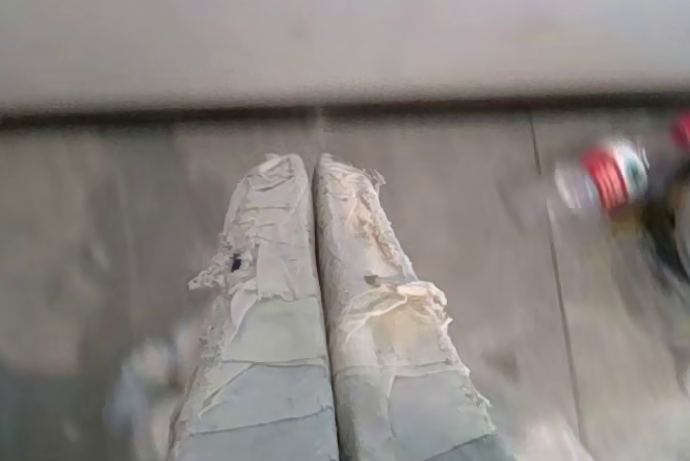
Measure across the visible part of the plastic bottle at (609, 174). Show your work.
True size ≈ 6.7 cm
Endpoints: (594, 144), (624, 205)
Size in pixels = √((624 - 594)² + (205 - 144)²) = 68 px
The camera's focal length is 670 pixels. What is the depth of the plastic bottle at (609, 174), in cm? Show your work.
Depth = focal length · true size / size in pixels = 670 · 6.7 / 68 = 66.0 cm
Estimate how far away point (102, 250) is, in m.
0.704
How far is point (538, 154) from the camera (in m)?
0.729
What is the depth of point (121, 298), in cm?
68.7
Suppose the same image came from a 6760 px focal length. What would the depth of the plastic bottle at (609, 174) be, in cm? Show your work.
Depth = focal length · true size / size in pixels = 6760 · 6.7 / 68 = 666.1 cm
